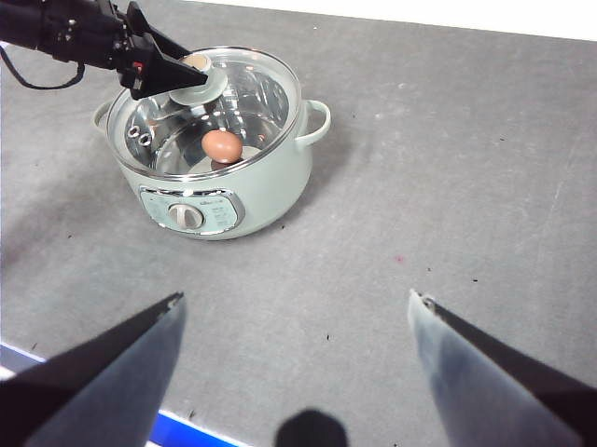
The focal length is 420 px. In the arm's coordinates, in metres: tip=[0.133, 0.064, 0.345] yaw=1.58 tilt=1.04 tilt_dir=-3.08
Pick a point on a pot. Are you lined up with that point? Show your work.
Pot: at (198, 197)
Spot straight below the gripper: below the picture
Offset right in the picture ~ -0.134 m
Offset up in the picture ~ 0.240 m
Picture right, in the arm's axes = (cos(yaw), sin(yaw)) = (cos(1.58), sin(1.58)) = (-0.009, 1.000)
Picture up, in the arm's axes = (-sin(yaw), cos(yaw)) = (-1.000, -0.009)
Move = offset right * picture right + offset up * picture up = -0.134 * (-0.009, 1.000) + 0.240 * (-1.000, -0.009) = (-0.239, -0.136) m
New position = tip + move = (0.133, 0.064) + (-0.239, -0.136) = (-0.106, -0.072) m
Length of the move = sqrt((-0.239)**2 + (-0.136)**2) = 0.275 m
Lined up (within 0.02 m)? 0.275 >= 0.02, so no
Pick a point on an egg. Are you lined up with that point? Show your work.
Egg: at (222, 146)
Spot straight below the gripper: below the picture
Offset right in the picture ~ -0.121 m
Offset up in the picture ~ 0.331 m
Picture right, in the arm's axes = (cos(yaw), sin(yaw)) = (cos(1.58), sin(1.58)) = (-0.009, 1.000)
Picture up, in the arm's axes = (-sin(yaw), cos(yaw)) = (-1.000, -0.009)
Move = offset right * picture right + offset up * picture up = -0.121 * (-0.009, 1.000) + 0.331 * (-1.000, -0.009) = (-0.330, -0.124) m
New position = tip + move = (0.133, 0.064) + (-0.330, -0.124) = (-0.197, -0.060) m
Length of the move = sqrt((-0.330)**2 + (-0.124)**2) = 0.353 m
Lined up (within 0.02 m)? 0.353 >= 0.02, so no
